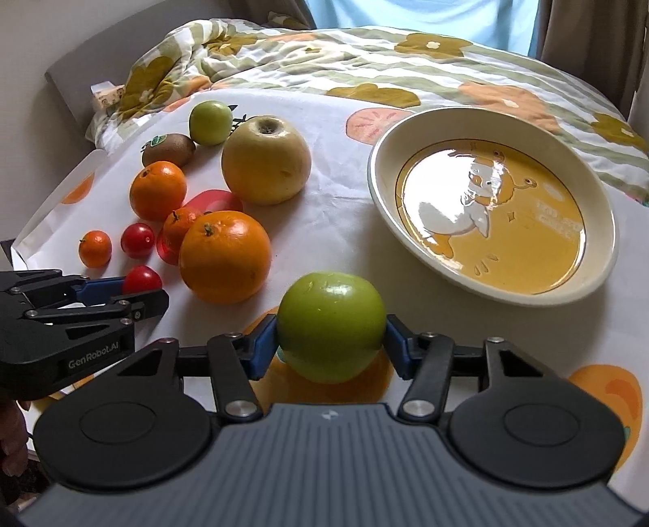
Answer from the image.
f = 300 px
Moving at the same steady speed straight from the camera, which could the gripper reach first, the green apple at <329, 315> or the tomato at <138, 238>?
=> the green apple
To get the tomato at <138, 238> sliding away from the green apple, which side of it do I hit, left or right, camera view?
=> right
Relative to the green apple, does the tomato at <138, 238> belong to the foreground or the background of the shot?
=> the background
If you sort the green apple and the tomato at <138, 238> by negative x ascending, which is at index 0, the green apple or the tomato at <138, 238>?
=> the green apple
